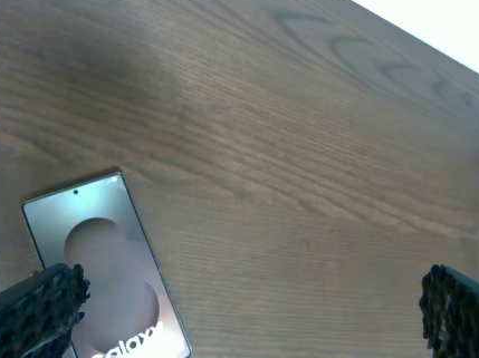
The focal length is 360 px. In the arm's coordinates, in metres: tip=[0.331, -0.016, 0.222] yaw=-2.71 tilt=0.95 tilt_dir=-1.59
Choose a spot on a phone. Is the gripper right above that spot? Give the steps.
Phone: at (84, 219)
Where the gripper would land: (98, 290)
Error right in the picture ~ -0.020 m
Error up in the picture ~ 0.052 m
Picture right, in the arm's axes = (cos(yaw), sin(yaw)) = (cos(-2.71), sin(-2.71)) = (-0.908, -0.418)
Picture up, in the arm's axes = (-sin(yaw), cos(yaw)) = (0.418, -0.908)
Move = error right * picture right + error up * picture up = -0.020 * (-0.908, -0.418) + 0.052 * (0.418, -0.908) = (0.040, -0.039) m
Goal = tip + move = (0.331, -0.016) + (0.040, -0.039) = (0.371, -0.055) m
Length of the move = sqrt(0.040**2 + (-0.039)**2) = 0.056 m
Lined up (within 0.02 m)? 0.056 >= 0.02, so no
